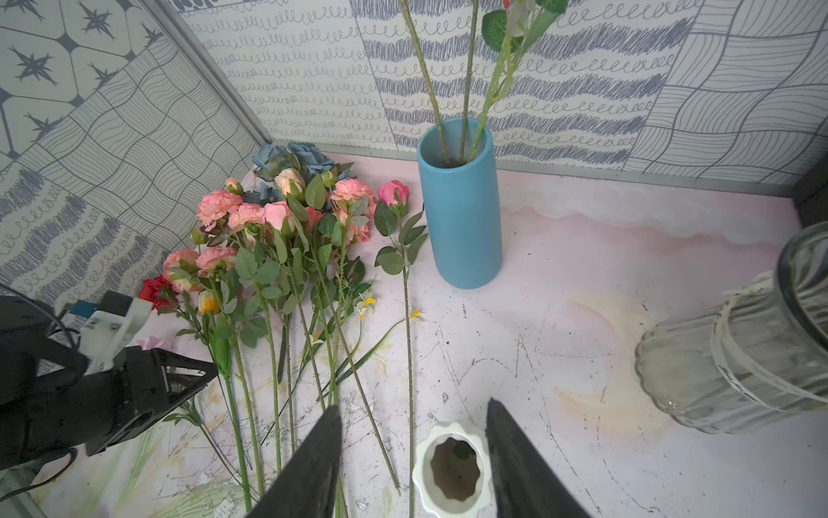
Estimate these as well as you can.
**Question:** A helper must lay a rope straight from the camera to one object. Which requires the longest rope, the blue vase @ column 462, row 215 or the white ribbed vase @ column 452, row 471?
**Answer:** The blue vase.

**Question:** Would the white ribbed vase @ column 452, row 471 need a longer hook than the blue vase @ column 462, row 215 to pull it in to the camera?
**Answer:** No.

